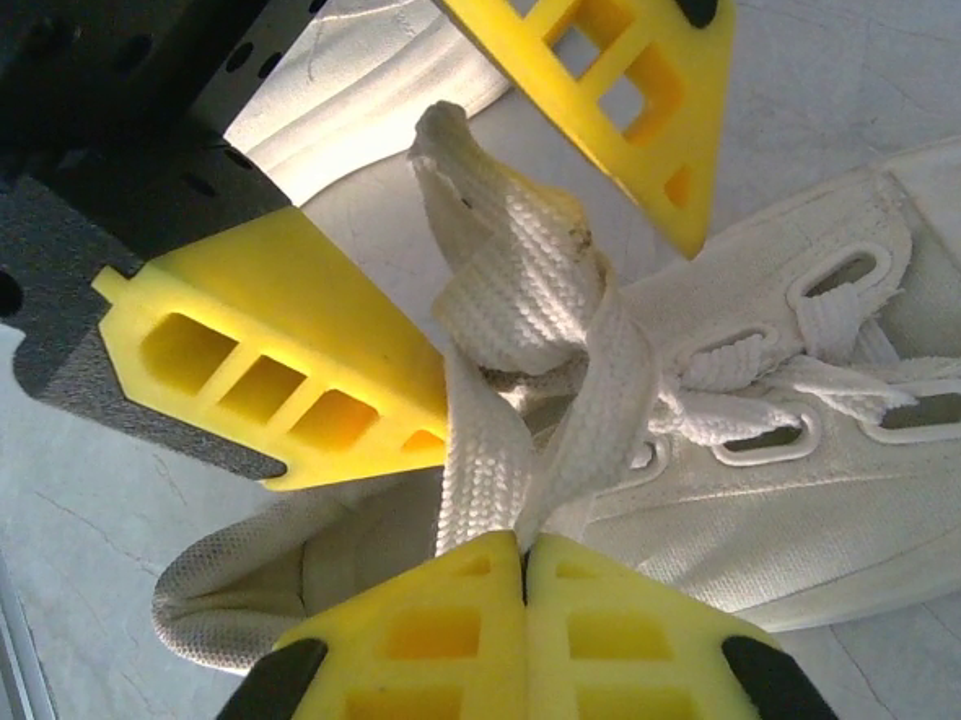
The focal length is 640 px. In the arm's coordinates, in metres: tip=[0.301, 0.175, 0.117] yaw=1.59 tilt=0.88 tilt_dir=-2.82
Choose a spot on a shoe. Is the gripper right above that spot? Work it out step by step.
Shoe: at (378, 56)
Spot straight below the gripper: (647, 573)
Gap right in the picture ≈ -0.077 m
Gap up in the picture ≈ 0.181 m
Picture right, in the arm's axes = (cos(yaw), sin(yaw)) = (cos(1.59), sin(1.59)) = (-0.019, 1.000)
Picture up, in the arm's axes = (-sin(yaw), cos(yaw)) = (-1.000, -0.019)
Move = gap right × picture right + gap up × picture up = -0.077 × (-0.019, 1.000) + 0.181 × (-1.000, -0.019) = (-0.180, -0.080) m
New position = tip + move = (0.301, 0.175) + (-0.180, -0.080) = (0.121, 0.095) m
Length of the move = √((-0.180)² + (-0.080)²) = 0.197 m
Lined up (within 0.02 m)? 0.197 ≥ 0.02, so no
